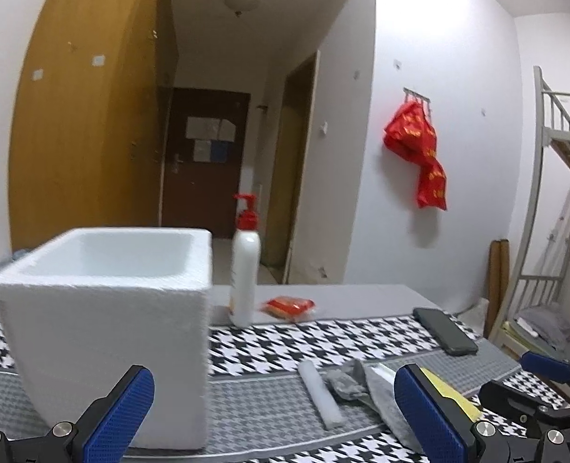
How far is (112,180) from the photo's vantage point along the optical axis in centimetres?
138.2

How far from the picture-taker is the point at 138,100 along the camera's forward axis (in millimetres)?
1712

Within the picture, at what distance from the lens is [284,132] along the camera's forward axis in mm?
2825

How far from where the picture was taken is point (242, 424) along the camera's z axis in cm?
23.8

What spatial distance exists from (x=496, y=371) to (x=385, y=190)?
1.248 m

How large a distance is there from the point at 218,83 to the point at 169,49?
3.571ft

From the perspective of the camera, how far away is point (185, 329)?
16.9 centimetres

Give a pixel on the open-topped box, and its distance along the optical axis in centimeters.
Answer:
(106, 327), 15.5 centimeters

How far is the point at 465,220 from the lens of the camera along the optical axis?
1752 mm

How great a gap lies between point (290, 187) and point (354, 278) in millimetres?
1580

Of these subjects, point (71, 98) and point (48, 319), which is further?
point (71, 98)

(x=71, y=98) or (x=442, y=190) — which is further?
(x=442, y=190)

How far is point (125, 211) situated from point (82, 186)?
0.610 metres

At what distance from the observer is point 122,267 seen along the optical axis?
0.296 meters

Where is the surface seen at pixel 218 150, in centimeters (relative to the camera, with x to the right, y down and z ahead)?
(-87.0, -110.2, 373.2)

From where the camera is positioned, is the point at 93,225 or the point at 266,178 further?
the point at 266,178

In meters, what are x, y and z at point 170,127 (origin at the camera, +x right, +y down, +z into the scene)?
(-1.468, -1.418, 3.476)

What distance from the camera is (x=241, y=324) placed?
424mm
